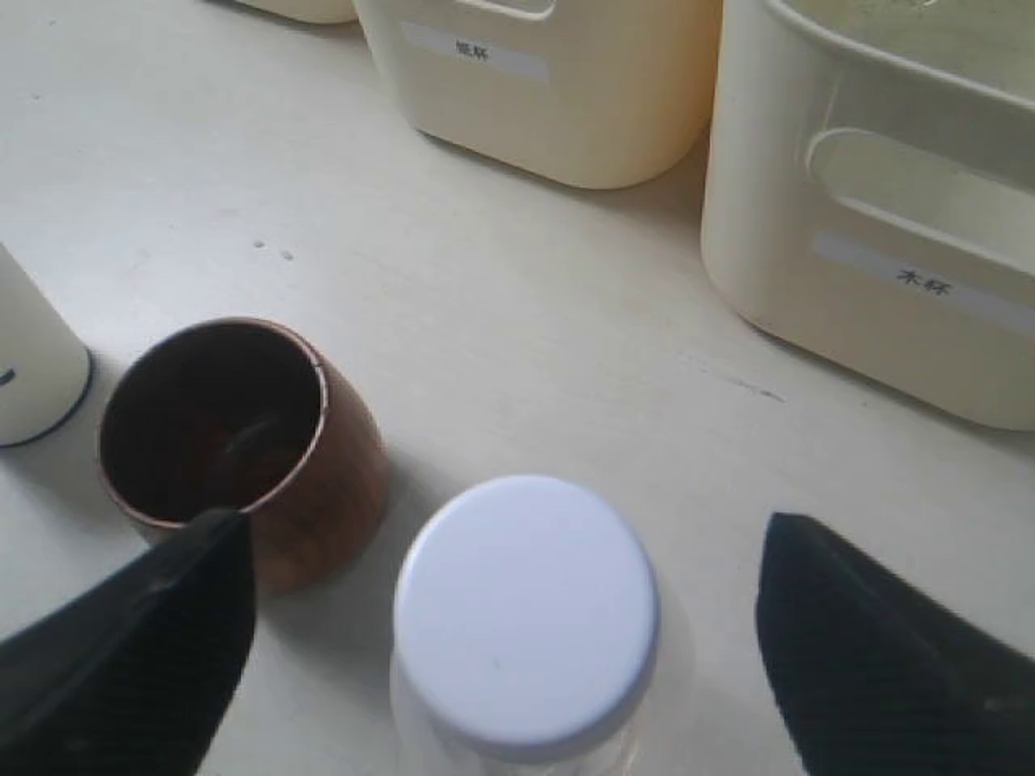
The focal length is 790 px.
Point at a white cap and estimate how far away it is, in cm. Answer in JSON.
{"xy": [529, 608], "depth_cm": 11.5}
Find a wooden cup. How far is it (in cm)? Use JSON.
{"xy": [245, 445], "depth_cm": 27.4}
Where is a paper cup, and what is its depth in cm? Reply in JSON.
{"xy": [25, 369], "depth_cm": 28.7}
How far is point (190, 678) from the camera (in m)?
0.098
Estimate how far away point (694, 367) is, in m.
0.311
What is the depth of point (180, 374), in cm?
24.6
